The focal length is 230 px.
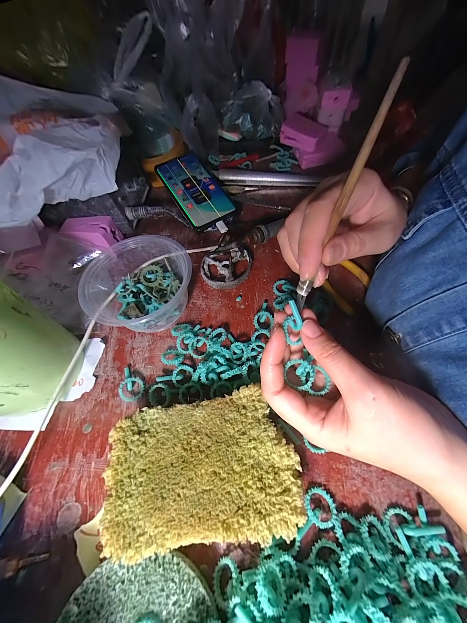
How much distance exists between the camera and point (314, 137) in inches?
15.18

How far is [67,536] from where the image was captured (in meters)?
0.185

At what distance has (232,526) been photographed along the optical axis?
0.483 feet

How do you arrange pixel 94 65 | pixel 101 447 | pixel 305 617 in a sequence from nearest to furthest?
pixel 305 617 < pixel 101 447 < pixel 94 65

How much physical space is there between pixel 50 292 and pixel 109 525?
0.878 ft

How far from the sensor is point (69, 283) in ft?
0.988

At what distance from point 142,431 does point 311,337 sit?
0.152 m

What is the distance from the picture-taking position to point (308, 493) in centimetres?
17.9

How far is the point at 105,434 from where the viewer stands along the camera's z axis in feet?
0.722

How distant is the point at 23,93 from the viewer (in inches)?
13.44

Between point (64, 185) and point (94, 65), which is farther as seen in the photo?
point (94, 65)

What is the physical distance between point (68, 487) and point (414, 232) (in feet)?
1.210

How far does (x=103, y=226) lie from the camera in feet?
1.020

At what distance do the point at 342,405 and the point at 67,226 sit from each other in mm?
387

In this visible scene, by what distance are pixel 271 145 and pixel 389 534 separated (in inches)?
22.71

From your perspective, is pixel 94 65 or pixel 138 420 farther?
pixel 94 65

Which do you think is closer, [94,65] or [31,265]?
[31,265]

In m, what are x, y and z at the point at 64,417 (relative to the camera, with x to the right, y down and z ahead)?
(-0.171, 0.107, 0.231)

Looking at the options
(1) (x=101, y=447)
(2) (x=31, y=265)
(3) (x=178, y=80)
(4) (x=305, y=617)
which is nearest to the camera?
(4) (x=305, y=617)

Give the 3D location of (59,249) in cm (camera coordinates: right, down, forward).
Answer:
(-23.9, -8.5, 31.2)

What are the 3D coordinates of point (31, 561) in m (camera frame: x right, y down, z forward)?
(-0.157, 0.194, 0.177)

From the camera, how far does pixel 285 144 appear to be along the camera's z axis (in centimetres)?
43.0

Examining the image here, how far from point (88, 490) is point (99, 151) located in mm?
327
